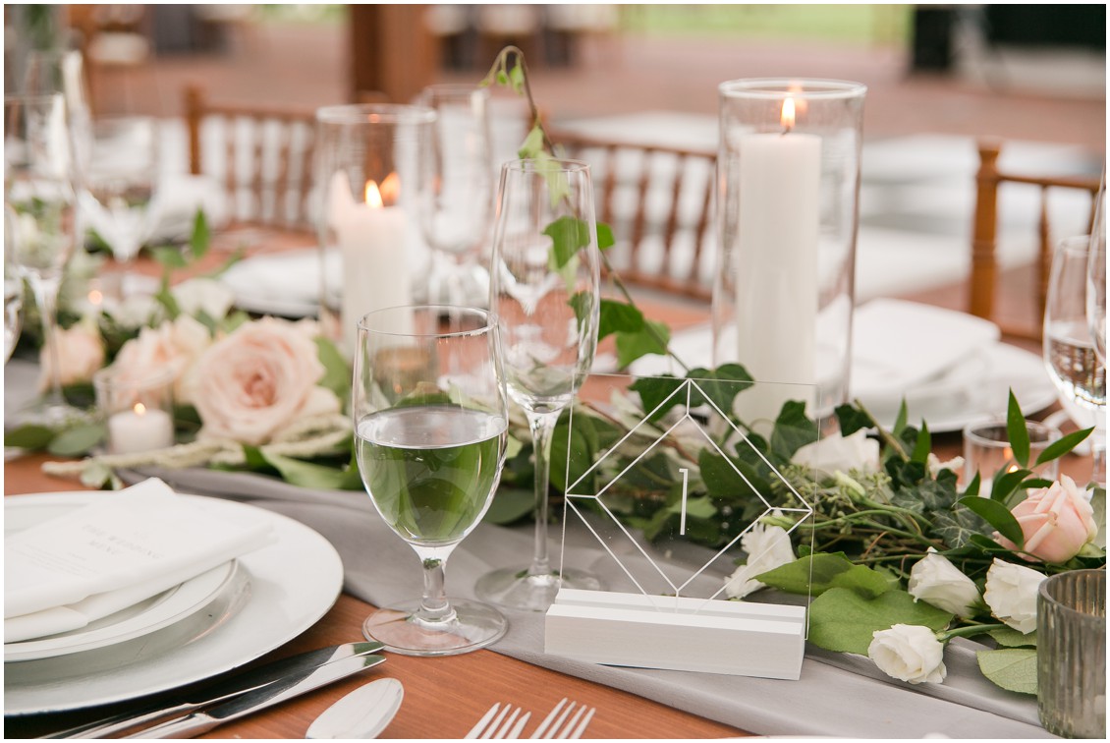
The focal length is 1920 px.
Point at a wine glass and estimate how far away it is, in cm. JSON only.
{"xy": [543, 332], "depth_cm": 96.4}
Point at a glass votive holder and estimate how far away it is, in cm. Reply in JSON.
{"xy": [1000, 451], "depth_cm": 105.9}
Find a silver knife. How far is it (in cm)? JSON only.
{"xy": [223, 689], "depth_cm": 87.4}
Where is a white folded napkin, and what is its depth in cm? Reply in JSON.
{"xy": [911, 344], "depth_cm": 126.8}
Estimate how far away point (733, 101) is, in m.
1.100
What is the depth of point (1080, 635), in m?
0.813
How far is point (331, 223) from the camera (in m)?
1.228
